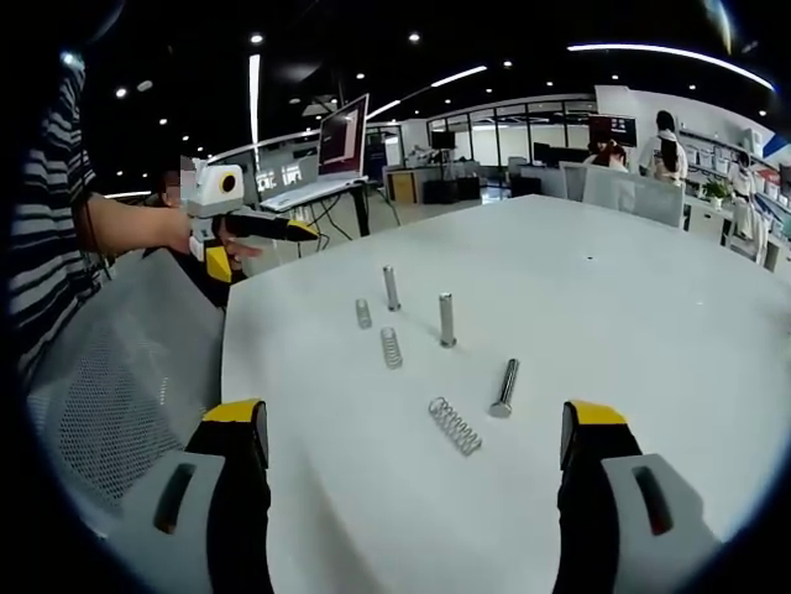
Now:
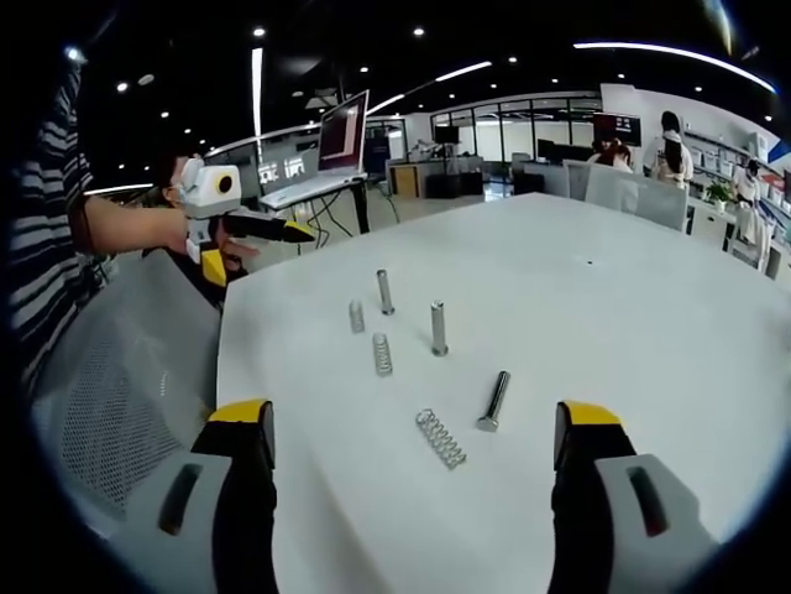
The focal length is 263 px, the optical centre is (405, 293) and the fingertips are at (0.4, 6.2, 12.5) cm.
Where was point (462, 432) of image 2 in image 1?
[476, 418]
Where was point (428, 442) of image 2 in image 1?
[441, 430]
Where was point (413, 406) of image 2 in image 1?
[425, 396]
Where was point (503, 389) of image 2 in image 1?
[514, 376]
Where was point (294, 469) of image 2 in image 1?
[289, 469]
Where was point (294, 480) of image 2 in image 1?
[289, 480]
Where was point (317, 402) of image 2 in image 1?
[325, 396]
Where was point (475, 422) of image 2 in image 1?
[488, 408]
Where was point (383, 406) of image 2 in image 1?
[393, 398]
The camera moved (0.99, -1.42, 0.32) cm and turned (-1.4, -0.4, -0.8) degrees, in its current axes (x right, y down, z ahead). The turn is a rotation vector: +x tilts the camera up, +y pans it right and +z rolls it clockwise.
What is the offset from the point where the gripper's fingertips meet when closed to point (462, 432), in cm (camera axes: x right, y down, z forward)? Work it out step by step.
In image 1: (476, 418)
Lens distortion: too large to triangulate
Depth ≈ 18.0 cm
Right of the camera ≈ 4.4 cm
Down from the camera ≈ 10.8 cm
From the fingertips = (right, down, depth) − fingertips = (4.4, 10.8, 18.0) − (0.4, 6.2, 12.5) = (4.0, 4.6, 5.5) cm
Between the fingers? no
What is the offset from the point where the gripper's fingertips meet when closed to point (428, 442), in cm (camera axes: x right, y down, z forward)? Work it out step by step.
In image 1: (441, 430)
Lens distortion: too large to triangulate
Depth ≈ 17.7 cm
Right of the camera ≈ 1.7 cm
Down from the camera ≈ 11.4 cm
From the fingertips = (right, down, depth) − fingertips = (1.7, 11.4, 17.7) − (0.4, 6.2, 12.5) = (1.3, 5.2, 5.2) cm
Between the fingers? no
